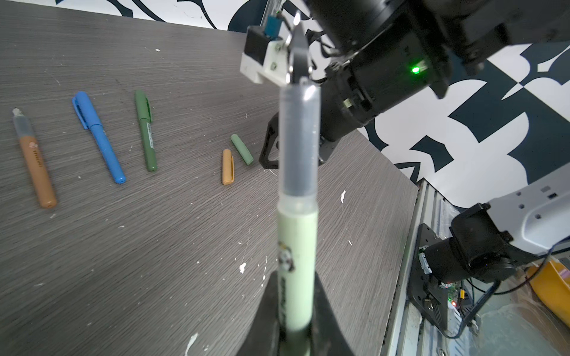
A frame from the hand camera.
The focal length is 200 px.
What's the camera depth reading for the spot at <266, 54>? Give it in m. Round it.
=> 0.20 metres.
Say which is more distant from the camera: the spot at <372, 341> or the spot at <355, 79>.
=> The spot at <372, 341>.
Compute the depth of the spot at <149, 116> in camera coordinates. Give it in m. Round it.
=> 0.29 metres.
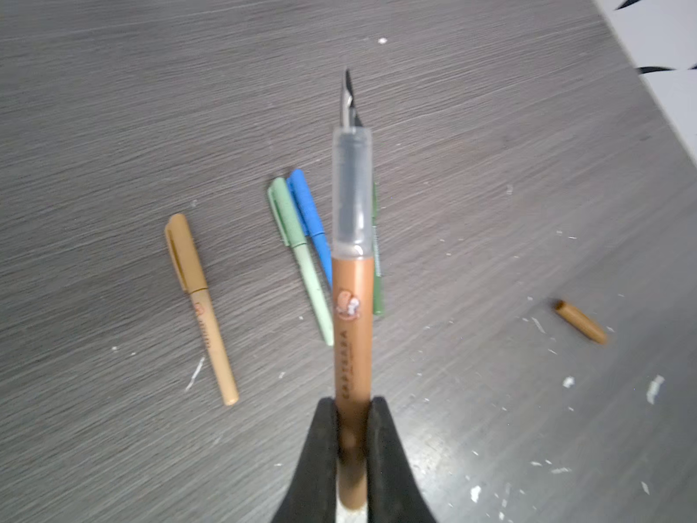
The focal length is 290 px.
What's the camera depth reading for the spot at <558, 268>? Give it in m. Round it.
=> 0.31 metres.
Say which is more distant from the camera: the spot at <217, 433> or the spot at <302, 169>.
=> The spot at <302, 169>.
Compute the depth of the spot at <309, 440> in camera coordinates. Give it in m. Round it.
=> 0.08 metres.
